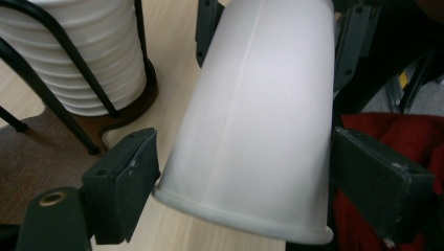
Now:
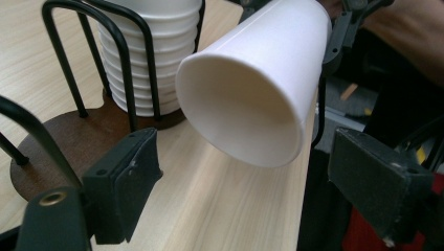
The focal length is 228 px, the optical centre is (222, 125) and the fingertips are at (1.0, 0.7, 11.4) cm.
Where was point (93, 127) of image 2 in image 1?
[38, 141]
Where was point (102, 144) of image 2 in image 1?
[53, 162]
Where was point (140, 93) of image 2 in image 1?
[80, 94]
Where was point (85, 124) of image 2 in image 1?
[27, 140]
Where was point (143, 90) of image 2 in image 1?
[82, 90]
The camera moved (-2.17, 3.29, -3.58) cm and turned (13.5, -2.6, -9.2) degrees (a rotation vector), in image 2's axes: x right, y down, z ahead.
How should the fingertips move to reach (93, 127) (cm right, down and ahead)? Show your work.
Match in image 1: (38, 141)
Lens distortion: small
With the camera's turn undone = (38, 141) rotated by (-13.5, 2.6, 9.2) degrees = (45, 166)
Disparity in x = 45 - 93 = -48 px
Pixels from centre = 45 - 222 = -177 px
Depth = (focal length * move right - pixels from centre * move ahead) / disparity = (228 * (-2.17) - (-177) * (-3.58)) / (-48) = (-494.76 - 633.66) / (-48) = -1128.42 / (-48) = 23.5 cm
Right of the camera = (x - centre x) * depth / focal length = (93 - 222) * 23.5 / 228 = -13.3 cm
Down from the camera = (y - centre y) * depth / focal length = (127 - 125) * 23.5 / 228 = 0.2 cm
Offset = (right, down, depth) - fingertips = (-13.3, 0.2, 23.5) - (1.0, 0.7, 11.4) = (-14.3, -0.5, 12.1) cm
Would closing now pinch that exact spot? no
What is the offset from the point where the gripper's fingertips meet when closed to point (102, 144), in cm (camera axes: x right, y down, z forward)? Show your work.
Match in image 1: (53, 162)
Lens distortion: small
With the camera's turn undone = (53, 162) rotated by (-13.5, 2.6, 9.2) degrees = (52, 190)
Disparity in x = 52 - 102 = -50 px
Pixels from centre = 52 - 222 = -170 px
Depth = (focal length * move right - pixels from centre * move ahead) / disparity = (228 * (-2.17) - (-170) * (-3.58)) / (-50) = (-494.76 - 608.6) / (-50) = -1103.36 / (-50) = 22.1 cm
Right of the camera = (x - centre x) * depth / focal length = (102 - 222) * 22.1 / 228 = -11.6 cm
Down from the camera = (y - centre y) * depth / focal length = (144 - 125) * 22.1 / 228 = 1.8 cm
Offset = (right, down, depth) - fingertips = (-11.6, 1.8, 22.1) - (1.0, 0.7, 11.4) = (-12.6, 1.1, 10.7) cm
Would closing now pinch that exact spot? no
